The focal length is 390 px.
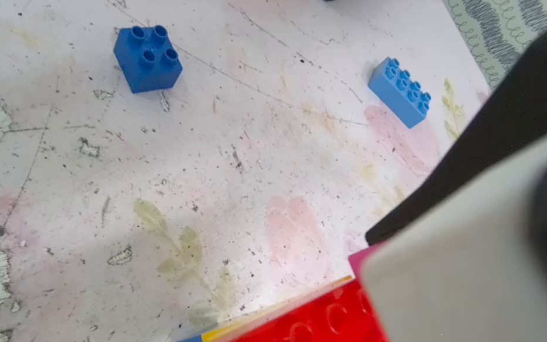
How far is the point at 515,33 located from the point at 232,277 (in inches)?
24.47

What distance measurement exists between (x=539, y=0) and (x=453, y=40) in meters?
0.144

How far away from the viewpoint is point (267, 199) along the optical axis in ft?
0.939

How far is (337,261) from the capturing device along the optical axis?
30.1cm

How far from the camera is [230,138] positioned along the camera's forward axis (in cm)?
29.0

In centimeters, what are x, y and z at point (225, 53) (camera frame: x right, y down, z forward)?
(-4.0, -8.4, 32.4)

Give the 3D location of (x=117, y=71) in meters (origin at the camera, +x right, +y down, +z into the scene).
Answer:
(-0.103, -0.059, 0.259)

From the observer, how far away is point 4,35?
8.82 inches

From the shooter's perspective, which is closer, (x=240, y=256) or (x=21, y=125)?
(x=21, y=125)

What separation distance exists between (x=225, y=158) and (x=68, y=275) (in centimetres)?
12.9

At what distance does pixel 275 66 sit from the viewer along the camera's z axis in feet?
1.159

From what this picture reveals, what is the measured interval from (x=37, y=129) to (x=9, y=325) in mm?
100

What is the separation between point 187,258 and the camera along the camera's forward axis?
0.230 meters

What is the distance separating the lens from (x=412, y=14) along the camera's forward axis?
0.555m

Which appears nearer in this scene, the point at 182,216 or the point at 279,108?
the point at 182,216

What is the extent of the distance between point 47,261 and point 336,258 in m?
0.200

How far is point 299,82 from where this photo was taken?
0.363 meters

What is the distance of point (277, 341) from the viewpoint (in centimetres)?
10.9

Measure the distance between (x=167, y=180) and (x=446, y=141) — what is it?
1.147 feet

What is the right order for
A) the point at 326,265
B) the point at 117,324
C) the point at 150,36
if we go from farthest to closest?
1. the point at 326,265
2. the point at 150,36
3. the point at 117,324

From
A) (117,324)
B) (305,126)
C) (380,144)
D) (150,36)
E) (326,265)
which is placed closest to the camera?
(117,324)

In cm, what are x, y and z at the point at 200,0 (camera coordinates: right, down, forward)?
(-6.1, -12.5, 33.2)

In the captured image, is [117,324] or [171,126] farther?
[171,126]
